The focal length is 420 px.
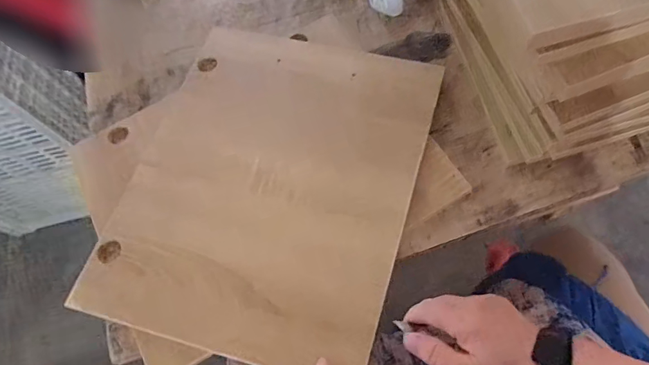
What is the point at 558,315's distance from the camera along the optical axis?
42.6 centimetres

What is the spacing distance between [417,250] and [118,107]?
0.432m

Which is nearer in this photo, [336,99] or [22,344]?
[336,99]

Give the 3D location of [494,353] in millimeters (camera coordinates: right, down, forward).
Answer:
(134, 136, 316)

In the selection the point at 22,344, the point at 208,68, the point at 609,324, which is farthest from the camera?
the point at 22,344

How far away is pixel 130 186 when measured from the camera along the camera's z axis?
0.513 m

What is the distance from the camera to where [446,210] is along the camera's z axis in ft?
1.479

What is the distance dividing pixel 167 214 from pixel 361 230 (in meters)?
0.216

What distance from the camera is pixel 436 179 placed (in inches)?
17.86

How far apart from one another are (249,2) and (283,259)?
401mm

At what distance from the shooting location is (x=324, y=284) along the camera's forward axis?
0.421m

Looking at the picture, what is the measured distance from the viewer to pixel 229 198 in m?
0.479

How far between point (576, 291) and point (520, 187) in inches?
5.21

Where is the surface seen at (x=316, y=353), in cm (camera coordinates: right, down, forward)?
(-0.6, 16.0, 39.2)

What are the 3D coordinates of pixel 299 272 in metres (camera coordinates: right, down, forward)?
(-0.024, 0.092, 0.432)

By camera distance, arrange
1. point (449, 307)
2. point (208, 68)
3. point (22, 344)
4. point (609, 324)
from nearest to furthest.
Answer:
point (449, 307), point (609, 324), point (208, 68), point (22, 344)

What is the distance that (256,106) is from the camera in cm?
51.5

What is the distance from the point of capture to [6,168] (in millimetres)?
1243

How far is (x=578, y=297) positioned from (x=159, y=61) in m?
0.608

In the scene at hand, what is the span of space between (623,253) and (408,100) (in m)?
1.170

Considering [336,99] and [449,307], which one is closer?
[449,307]

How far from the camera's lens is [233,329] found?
41.6 cm

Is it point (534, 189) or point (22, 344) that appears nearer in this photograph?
point (534, 189)
